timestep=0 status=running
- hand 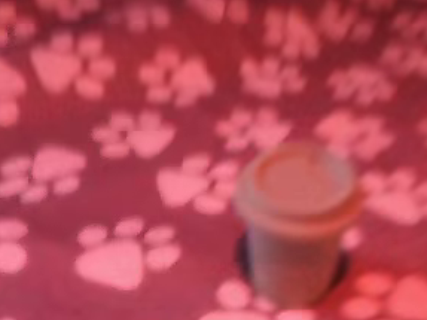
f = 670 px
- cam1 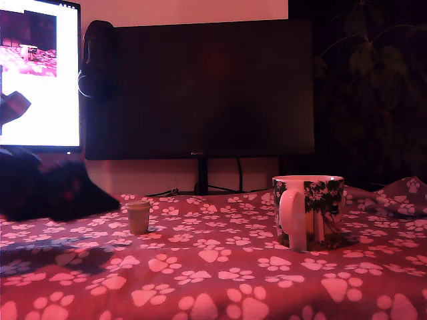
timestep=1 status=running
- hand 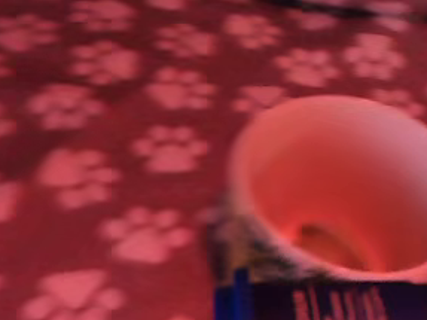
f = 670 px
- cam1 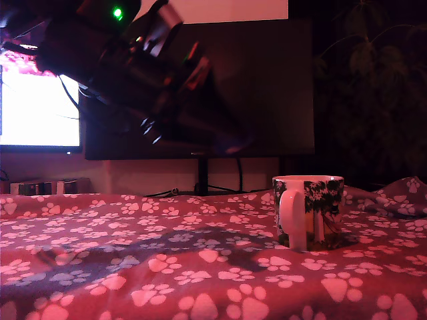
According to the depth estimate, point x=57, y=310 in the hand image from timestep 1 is 26.4cm from the camera.
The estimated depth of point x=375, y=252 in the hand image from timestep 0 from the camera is 21.8cm.
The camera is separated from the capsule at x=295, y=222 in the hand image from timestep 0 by 17.5cm.
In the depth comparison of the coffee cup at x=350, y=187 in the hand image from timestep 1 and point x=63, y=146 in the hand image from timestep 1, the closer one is the coffee cup at x=350, y=187 in the hand image from timestep 1.
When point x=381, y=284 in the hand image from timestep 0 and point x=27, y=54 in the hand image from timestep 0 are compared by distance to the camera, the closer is point x=381, y=284 in the hand image from timestep 0.
